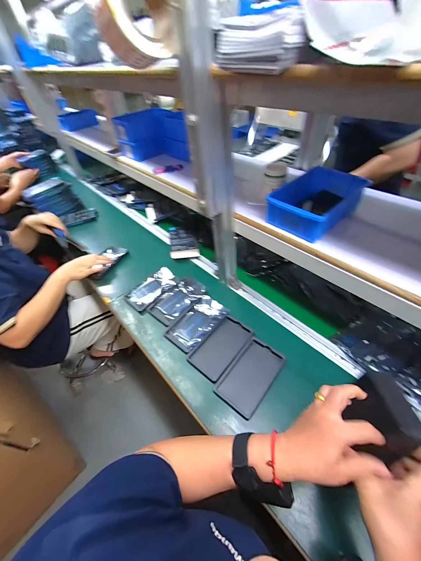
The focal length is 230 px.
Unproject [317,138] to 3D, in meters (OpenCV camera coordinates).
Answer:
(0.316, -0.418, 0.680)

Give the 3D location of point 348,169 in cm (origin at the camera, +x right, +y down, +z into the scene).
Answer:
(58.3, -47.1, 97.6)

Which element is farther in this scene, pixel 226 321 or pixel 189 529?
pixel 226 321

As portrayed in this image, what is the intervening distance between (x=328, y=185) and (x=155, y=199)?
0.70m

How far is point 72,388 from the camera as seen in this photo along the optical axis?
1.21 metres

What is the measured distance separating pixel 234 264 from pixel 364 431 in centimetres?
46.1

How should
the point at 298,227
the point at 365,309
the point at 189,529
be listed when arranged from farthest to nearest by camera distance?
1. the point at 365,309
2. the point at 298,227
3. the point at 189,529

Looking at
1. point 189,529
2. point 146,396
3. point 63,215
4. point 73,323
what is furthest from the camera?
point 146,396

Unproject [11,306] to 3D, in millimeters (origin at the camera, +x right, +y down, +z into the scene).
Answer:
(-570, 76, 661)

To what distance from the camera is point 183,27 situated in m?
0.31

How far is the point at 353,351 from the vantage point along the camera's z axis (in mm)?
510

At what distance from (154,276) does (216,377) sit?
377 millimetres

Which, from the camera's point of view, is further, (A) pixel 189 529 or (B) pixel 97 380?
(B) pixel 97 380

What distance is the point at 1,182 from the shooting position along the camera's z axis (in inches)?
53.17

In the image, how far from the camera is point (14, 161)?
4.540 ft

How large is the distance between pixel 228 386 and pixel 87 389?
1067 mm

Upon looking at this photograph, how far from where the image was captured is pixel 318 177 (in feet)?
1.80

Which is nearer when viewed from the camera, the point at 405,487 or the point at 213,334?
the point at 405,487

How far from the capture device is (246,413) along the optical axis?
0.46 meters

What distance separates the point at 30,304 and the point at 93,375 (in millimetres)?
720

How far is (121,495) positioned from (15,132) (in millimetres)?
2212

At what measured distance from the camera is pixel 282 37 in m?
0.24

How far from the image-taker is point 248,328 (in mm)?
582
